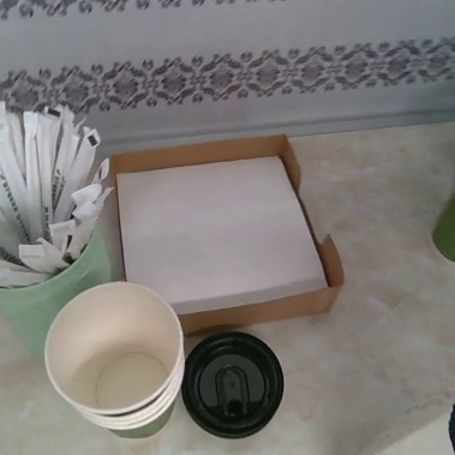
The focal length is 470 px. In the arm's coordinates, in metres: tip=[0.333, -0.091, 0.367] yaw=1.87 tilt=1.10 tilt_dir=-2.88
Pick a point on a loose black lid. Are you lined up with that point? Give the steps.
Loose black lid: at (233, 384)
Spot straight below the gripper: below the image
Gap right in the image ≈ 0.034 m
Gap up in the image ≈ 0.116 m
Image right, in the arm's axes = (cos(yaw), sin(yaw)) = (cos(1.87), sin(1.87)) = (-0.295, 0.956)
Image up, in the arm's axes = (-sin(yaw), cos(yaw)) = (-0.956, -0.295)
Move = gap right · image right + gap up · image up = 0.034 · (-0.295, 0.956) + 0.116 · (-0.956, -0.295) = (-0.121, -0.002) m
New position = tip + move = (0.333, -0.091) + (-0.121, -0.002) = (0.212, -0.093) m
Distance to move = √((-0.121)² + (-0.002)²) = 0.121 m
Lined up (within 0.02 m)? 0.121 ≥ 0.02, so no
